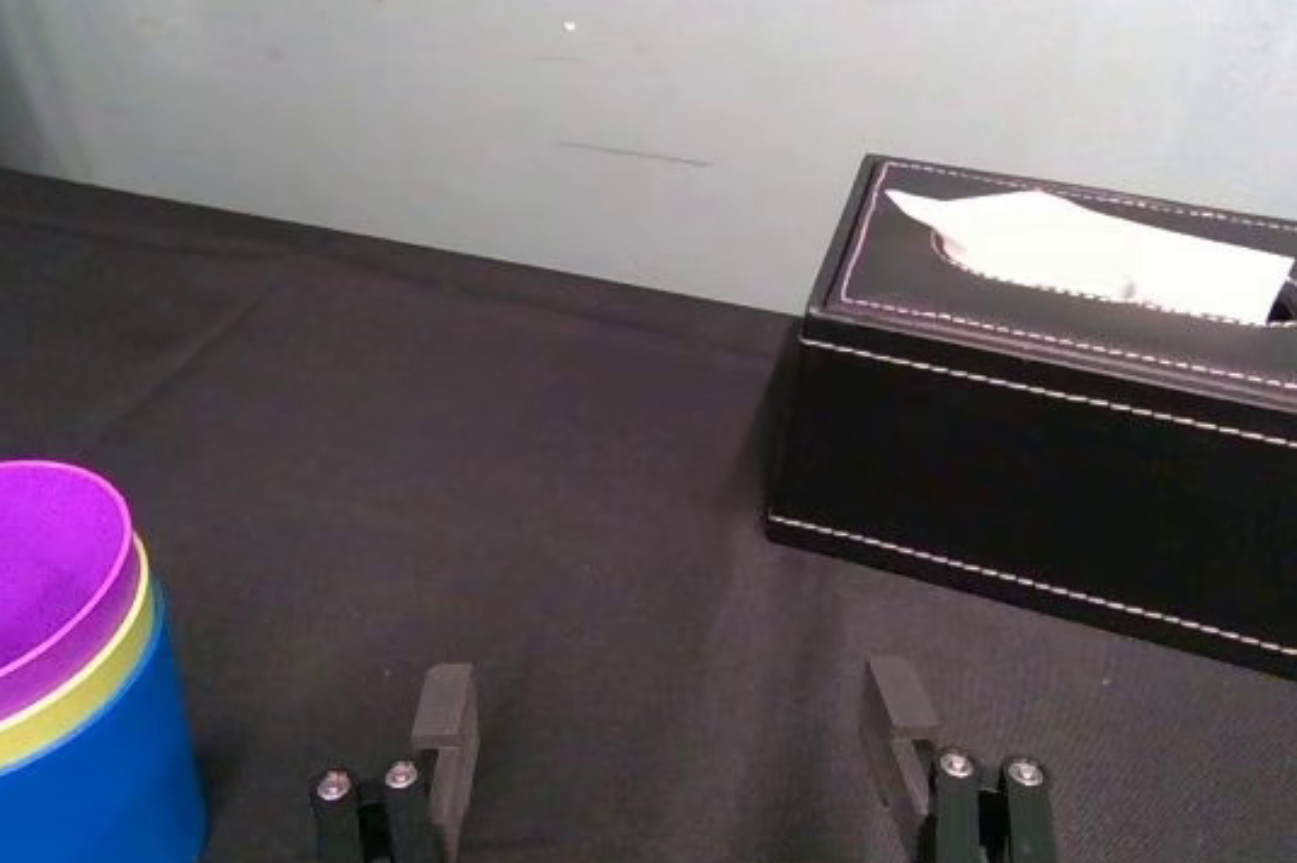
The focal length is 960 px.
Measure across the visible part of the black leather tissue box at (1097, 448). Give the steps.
Actual span ≈ 14.4 cm
Endpoints: (1067, 615), (1143, 198)
Span in the image = sqrt((1143 - 1067)^2 + (615 - 198)^2) = 424 px
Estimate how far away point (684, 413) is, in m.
0.39
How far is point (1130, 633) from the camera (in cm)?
30.3
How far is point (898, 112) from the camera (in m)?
0.64
